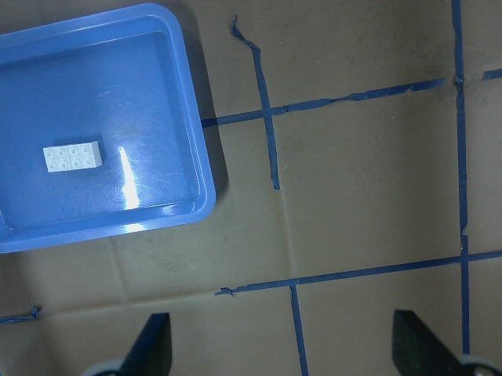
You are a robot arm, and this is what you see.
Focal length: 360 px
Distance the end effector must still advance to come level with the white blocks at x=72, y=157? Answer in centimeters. 31.0 cm along the approach axis.
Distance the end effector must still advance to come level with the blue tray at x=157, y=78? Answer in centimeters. 30.9 cm along the approach axis.
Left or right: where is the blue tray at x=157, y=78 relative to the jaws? Left for the blue tray at x=157, y=78.
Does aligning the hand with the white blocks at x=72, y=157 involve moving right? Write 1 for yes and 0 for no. 0
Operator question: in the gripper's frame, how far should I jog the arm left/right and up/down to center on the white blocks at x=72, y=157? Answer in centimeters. It's 24.3 cm left and 6.9 cm up in the gripper's frame.
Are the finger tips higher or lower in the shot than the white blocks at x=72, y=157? In the shot, the finger tips appear lower than the white blocks at x=72, y=157.
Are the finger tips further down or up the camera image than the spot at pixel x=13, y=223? The finger tips are further down in the camera image.
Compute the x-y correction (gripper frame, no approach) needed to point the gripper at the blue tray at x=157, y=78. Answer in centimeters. The in-plane displacement from the gripper axis to the blue tray at x=157, y=78 amounts to 13.2 cm left and 16.7 cm up.
